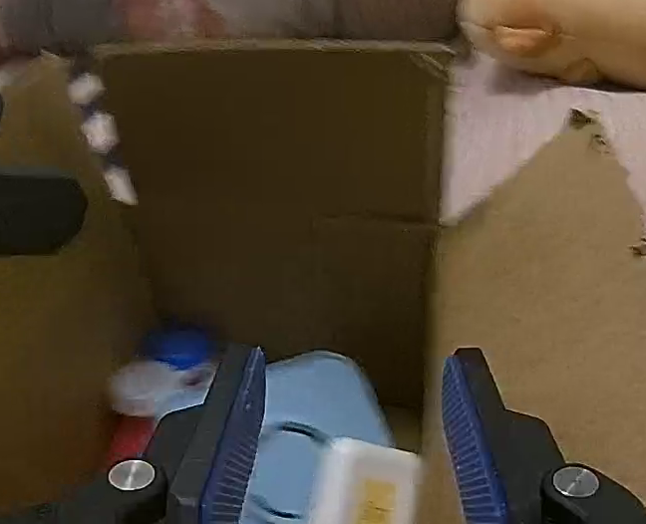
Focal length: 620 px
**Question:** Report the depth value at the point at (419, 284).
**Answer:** 24 cm, roughly.

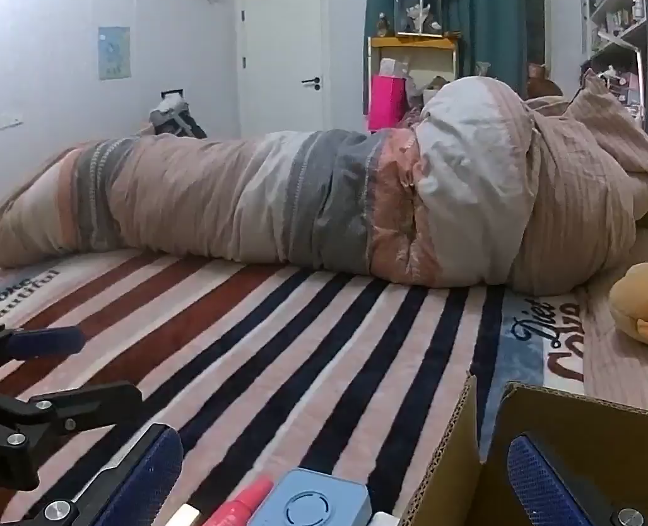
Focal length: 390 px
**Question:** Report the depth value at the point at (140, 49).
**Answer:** 232 cm, roughly.

